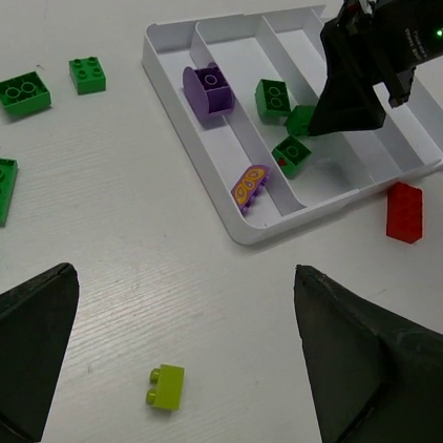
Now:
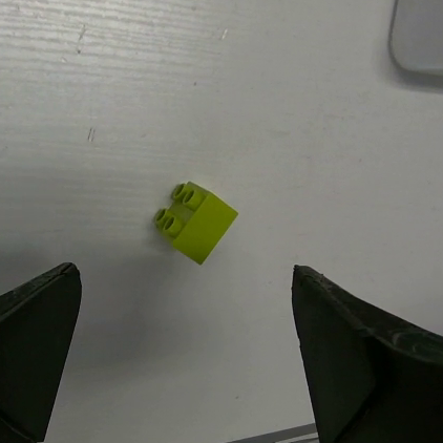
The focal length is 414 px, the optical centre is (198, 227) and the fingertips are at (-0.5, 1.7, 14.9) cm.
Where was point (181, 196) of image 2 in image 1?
[154, 377]
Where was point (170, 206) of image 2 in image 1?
[151, 387]
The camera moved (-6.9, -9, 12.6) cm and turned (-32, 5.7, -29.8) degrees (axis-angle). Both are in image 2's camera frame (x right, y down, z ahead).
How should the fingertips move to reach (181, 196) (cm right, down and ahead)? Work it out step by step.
Match in image 1: (154, 377)
Lens distortion: small
With the camera's turn undone = (154, 377) rotated by (32, -5.7, 29.8) degrees = (105, 96)
Disparity in y = 96 − 196 = -100 px
Pixels from centre = 96 − 227 = -131 px
Depth = (focal length × move down − pixels from centre × move ahead) / disparity = (414 × (-9) − (-131) × 12.6) / (-100) = (-3726 − (-1650.6)) / (-100) = -2075.4 / (-100) = 20.8 cm
Right of the camera = (x − centre x) × depth / focal length = (181 − 198) × 20.8 / 414 = -0.9 cm
Down from the camera = (y − centre y) × depth / focal length = (196 − 227) × 20.8 / 414 = -1.6 cm
Offset = (right, down, depth) − fingertips = (-0.9, -1.6, 20.8) − (-0.5, 1.7, 14.9) = (-0.4, -3.3, 5.9) cm
Would closing now pinch that exact spot? no
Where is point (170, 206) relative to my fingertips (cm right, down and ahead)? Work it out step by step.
Match in image 1: (151, 387)
Lens distortion: small
With the camera's turn undone = (151, 387) rotated by (32, -5.7, 29.8) degrees = (98, 103)
Disparity in y = 103 − 206 = -103 px
Pixels from centre = 103 − 227 = -124 px
Depth = (focal length × move down − pixels from centre × move ahead) / disparity = (414 × (-9) − (-124) × 12.6) / (-103) = (-3726 − (-1562.4)) / (-103) = -2163.6 / (-103) = 21.0 cm
Right of the camera = (x − centre x) × depth / focal length = (170 − 198) × 21.0 / 414 = -1.4 cm
Down from the camera = (y − centre y) × depth / focal length = (206 − 227) × 21.0 / 414 = -1.1 cm
Offset = (right, down, depth) − fingertips = (-1.4, -1.1, 21.0) − (-0.5, 1.7, 14.9) = (-0.9, -2.8, 6.1) cm
Would closing now pinch that exact spot? no
